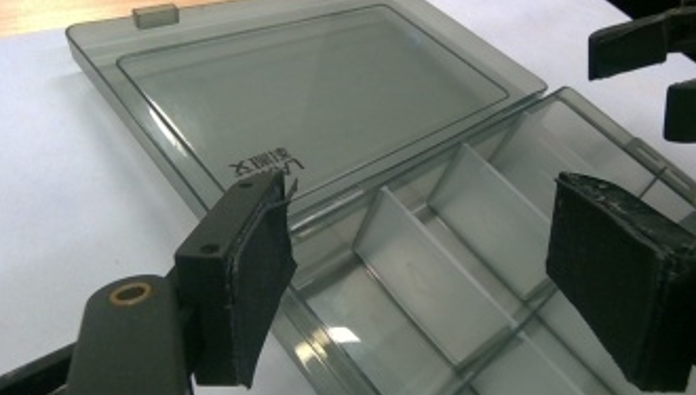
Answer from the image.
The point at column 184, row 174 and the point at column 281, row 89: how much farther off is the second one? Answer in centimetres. 6.2
